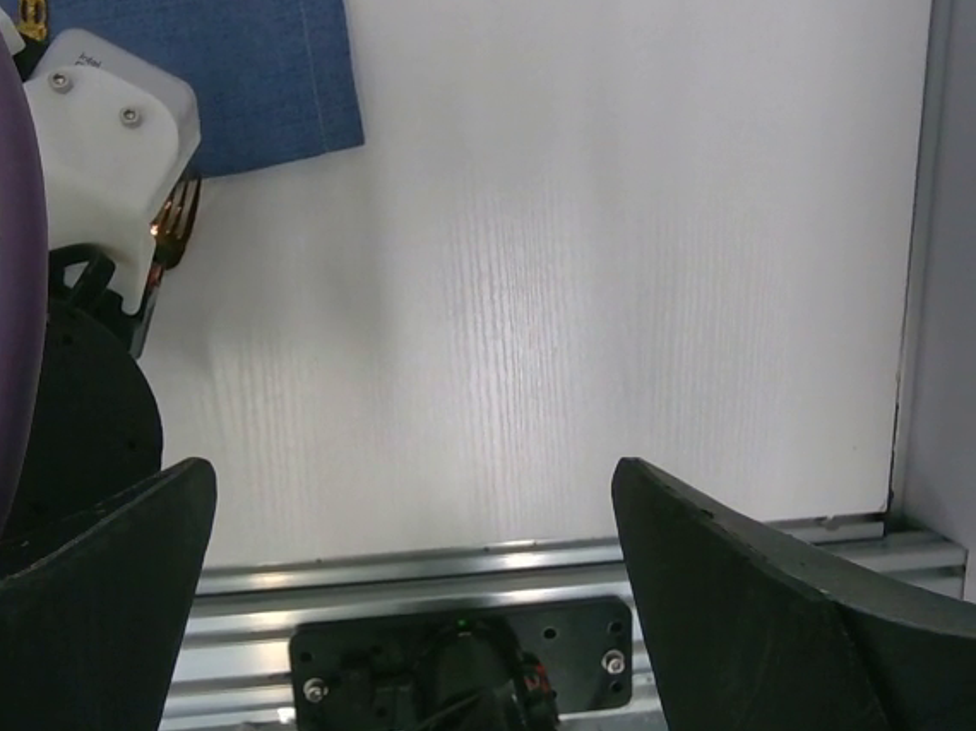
Relative to my fingers, the thin gold knife is on my left.
Moving straight along its axis, the tool tip reaches the level of the thin gold knife after 10.0 in.
